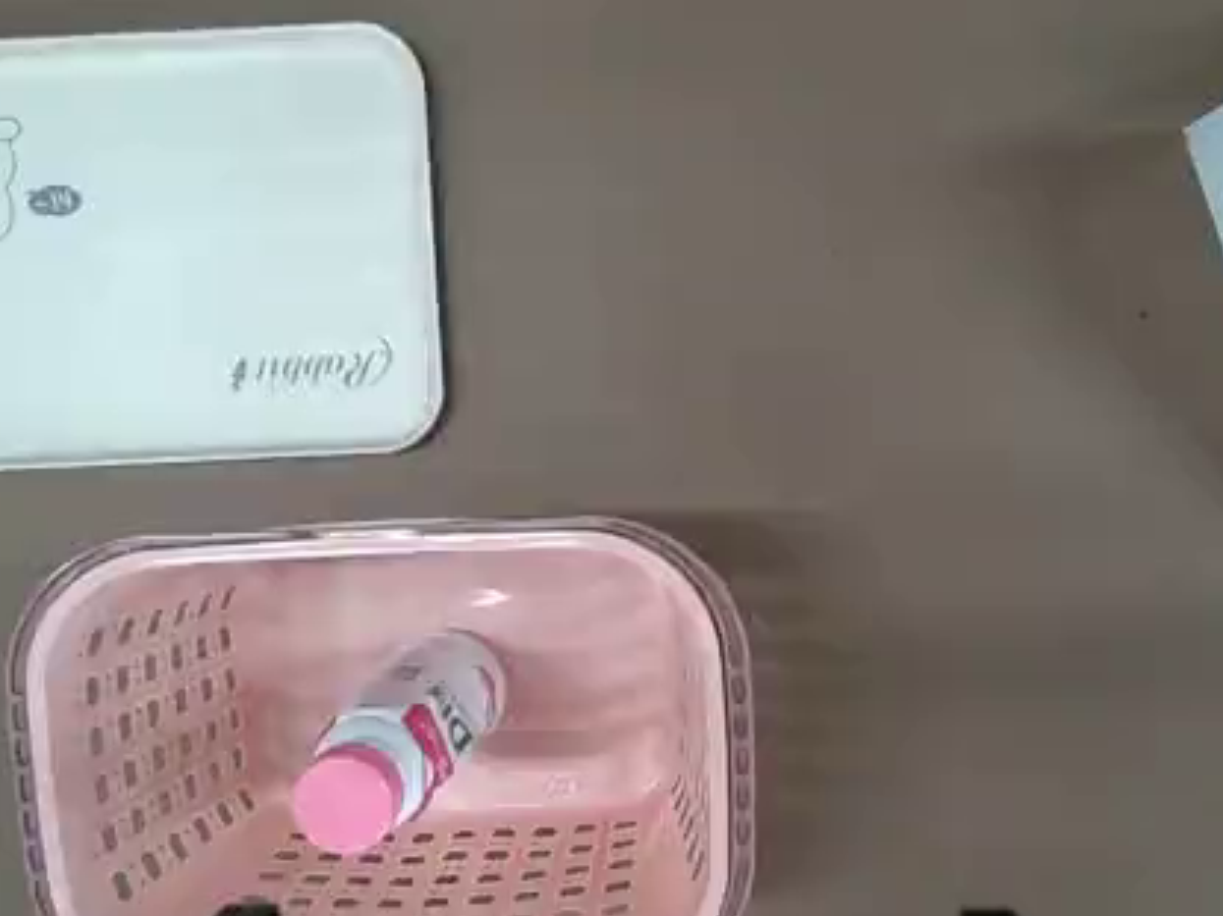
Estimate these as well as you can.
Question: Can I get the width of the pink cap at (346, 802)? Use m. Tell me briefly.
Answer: The physical width of the pink cap at (346, 802) comes out to 0.041 m.

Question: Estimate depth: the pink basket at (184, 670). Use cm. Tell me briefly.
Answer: The z-distance from the camera to the pink basket at (184, 670) is 56.4 cm.

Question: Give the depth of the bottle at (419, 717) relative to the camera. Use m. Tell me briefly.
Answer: The depth of the bottle at (419, 717) is 0.483 m.

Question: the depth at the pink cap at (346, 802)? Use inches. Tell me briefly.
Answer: The pink cap at (346, 802) is at a depth of 17.0 in.

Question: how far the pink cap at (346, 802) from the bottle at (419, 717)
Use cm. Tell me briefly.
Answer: Going straight from the pink cap at (346, 802) to the bottle at (419, 717) covers 5.9 cm.

